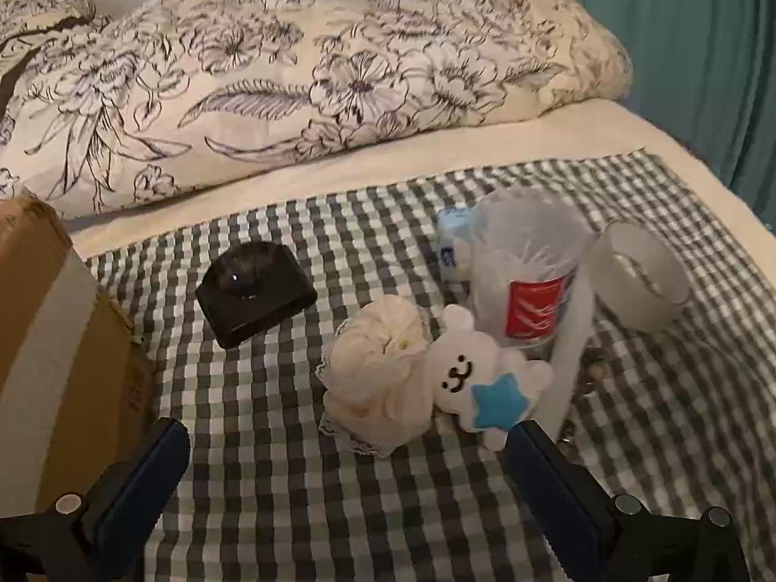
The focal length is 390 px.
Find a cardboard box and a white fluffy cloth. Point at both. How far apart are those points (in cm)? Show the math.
Cardboard box: at (17, 368), depth ≈ 11.1 cm
White fluffy cloth: at (372, 374), depth ≈ 19.3 cm
Difference across the image ≈ 14.4 cm
Depth difference = 19.3 − 11.1 = 8.2 cm
Straight-line distance = √(difference across the image² + depth difference²) = √(14.4² + 8.2²) = 16.6 cm
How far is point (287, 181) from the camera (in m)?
0.383
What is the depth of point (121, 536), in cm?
6.3
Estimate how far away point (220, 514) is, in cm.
17.8
